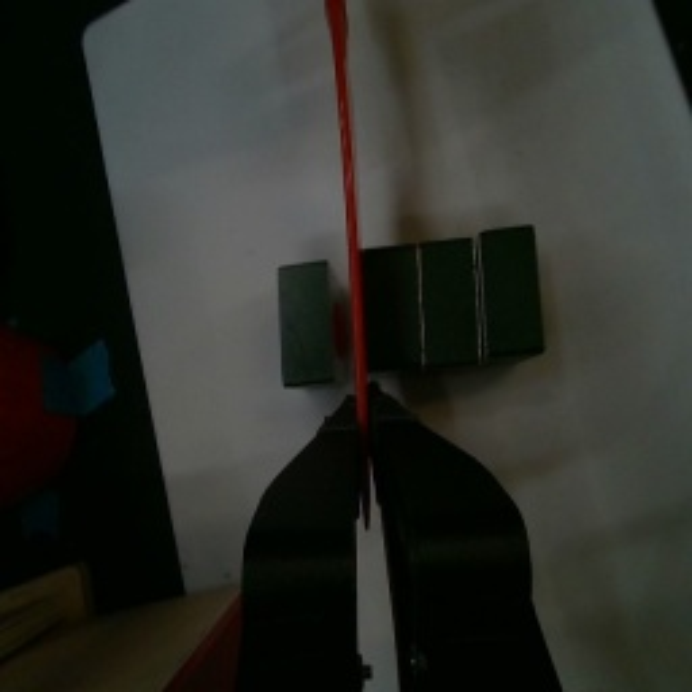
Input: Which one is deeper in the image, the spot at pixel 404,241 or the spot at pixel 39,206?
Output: the spot at pixel 39,206
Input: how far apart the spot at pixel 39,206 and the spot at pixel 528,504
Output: roughly 0.263 metres
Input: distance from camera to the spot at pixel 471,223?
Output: roughly 0.177 metres
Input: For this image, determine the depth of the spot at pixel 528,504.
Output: roughly 0.162 metres
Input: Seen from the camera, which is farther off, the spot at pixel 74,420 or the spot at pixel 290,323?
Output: the spot at pixel 74,420
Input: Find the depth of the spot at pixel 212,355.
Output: roughly 0.193 metres
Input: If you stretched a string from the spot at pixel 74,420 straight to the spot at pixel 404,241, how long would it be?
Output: roughly 0.168 metres
